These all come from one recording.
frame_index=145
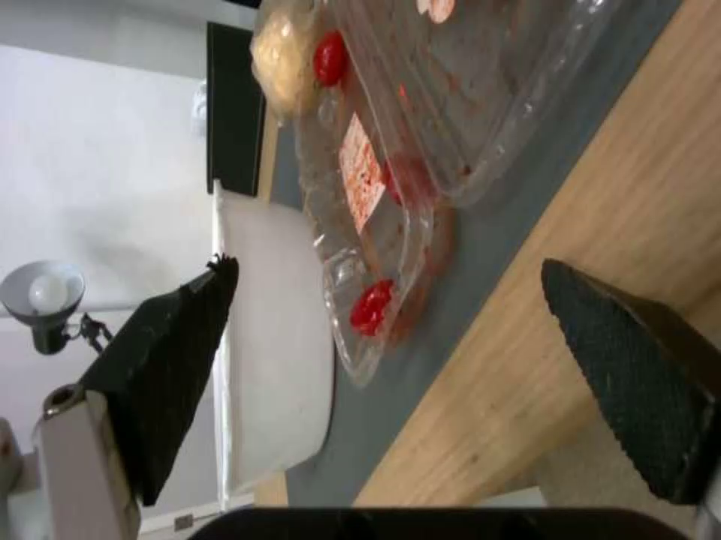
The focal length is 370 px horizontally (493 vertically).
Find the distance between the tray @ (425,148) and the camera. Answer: Around 18.5 cm
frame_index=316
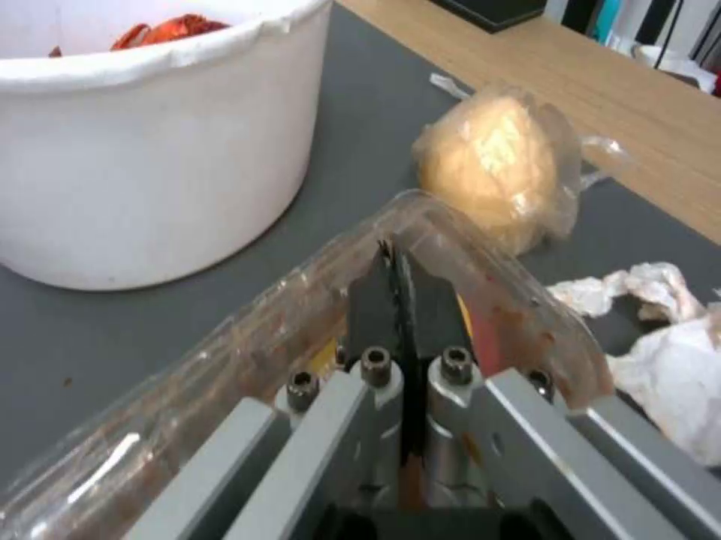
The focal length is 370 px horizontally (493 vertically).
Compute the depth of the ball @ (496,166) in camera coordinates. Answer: Around 19.0 cm
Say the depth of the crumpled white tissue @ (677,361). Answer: Around 15.2 cm
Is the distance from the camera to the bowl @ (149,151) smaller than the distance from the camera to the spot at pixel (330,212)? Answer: Yes
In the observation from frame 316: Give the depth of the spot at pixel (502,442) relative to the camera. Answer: Around 7.4 cm
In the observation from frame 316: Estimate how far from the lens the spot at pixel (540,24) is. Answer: Around 44.5 cm
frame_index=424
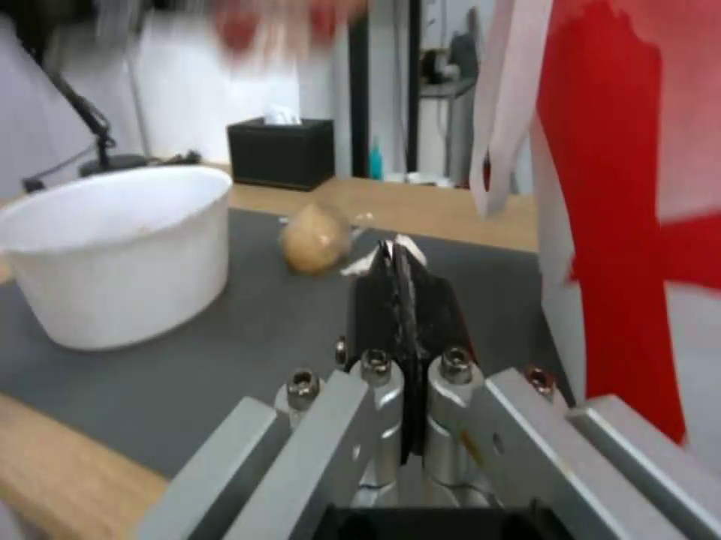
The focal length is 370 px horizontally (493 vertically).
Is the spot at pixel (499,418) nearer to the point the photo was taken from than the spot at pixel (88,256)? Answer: Yes
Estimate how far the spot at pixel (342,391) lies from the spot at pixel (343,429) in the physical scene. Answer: Around 0.9 cm
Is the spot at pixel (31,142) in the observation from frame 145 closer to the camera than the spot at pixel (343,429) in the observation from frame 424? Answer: No
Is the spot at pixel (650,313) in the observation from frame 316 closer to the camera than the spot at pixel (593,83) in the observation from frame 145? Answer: No
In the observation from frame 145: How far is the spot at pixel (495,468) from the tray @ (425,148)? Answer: Around 11.7 cm
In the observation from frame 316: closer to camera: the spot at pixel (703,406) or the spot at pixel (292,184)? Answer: The spot at pixel (703,406)
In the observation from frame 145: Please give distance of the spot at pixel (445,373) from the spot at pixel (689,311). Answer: Around 10.9 cm
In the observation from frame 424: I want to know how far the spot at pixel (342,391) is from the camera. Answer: Around 7.7 cm
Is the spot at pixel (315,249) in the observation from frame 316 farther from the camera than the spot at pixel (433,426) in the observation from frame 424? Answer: Yes
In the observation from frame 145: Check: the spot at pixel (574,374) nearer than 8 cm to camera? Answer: No
